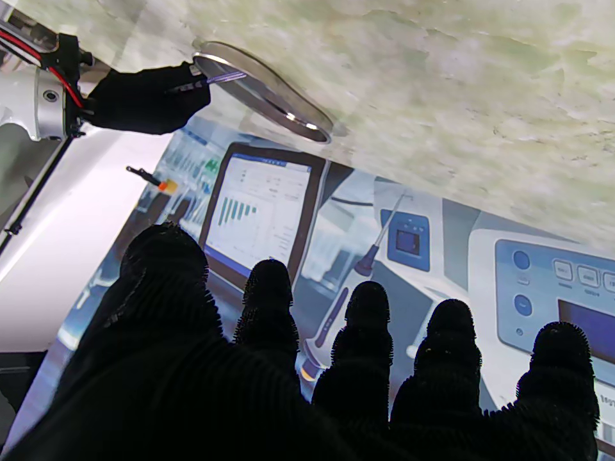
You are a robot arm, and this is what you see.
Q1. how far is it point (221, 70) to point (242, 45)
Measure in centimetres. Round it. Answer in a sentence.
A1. As the crow flies, point (221, 70) to point (242, 45) is 6 centimeters.

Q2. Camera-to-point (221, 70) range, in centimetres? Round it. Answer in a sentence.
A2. Looking through the camera, point (221, 70) is about 39 centimeters away.

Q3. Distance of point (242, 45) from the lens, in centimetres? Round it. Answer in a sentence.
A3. Looking through the camera, point (242, 45) is about 34 centimeters away.

